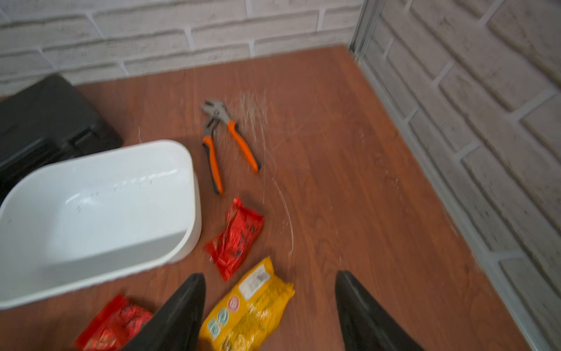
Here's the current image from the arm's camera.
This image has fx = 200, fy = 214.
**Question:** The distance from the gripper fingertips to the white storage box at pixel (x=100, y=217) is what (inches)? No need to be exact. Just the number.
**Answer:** 13

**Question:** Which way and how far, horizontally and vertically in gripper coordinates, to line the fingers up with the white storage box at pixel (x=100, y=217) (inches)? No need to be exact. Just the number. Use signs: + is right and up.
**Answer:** -11, -4

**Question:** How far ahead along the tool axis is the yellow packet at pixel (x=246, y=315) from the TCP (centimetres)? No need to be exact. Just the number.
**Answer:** 7

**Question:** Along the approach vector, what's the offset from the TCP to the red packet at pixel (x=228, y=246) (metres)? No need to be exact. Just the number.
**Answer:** 0.14

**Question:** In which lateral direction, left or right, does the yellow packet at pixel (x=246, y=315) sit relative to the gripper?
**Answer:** left

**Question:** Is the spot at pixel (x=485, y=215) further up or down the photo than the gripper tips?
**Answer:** up

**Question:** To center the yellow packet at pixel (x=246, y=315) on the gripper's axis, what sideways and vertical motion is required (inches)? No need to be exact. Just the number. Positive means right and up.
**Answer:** -1, -6

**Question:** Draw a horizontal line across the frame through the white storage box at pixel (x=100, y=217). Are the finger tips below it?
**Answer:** yes

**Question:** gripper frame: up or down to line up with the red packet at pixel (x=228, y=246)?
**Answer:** down

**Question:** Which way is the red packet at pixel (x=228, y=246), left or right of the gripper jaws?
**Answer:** left

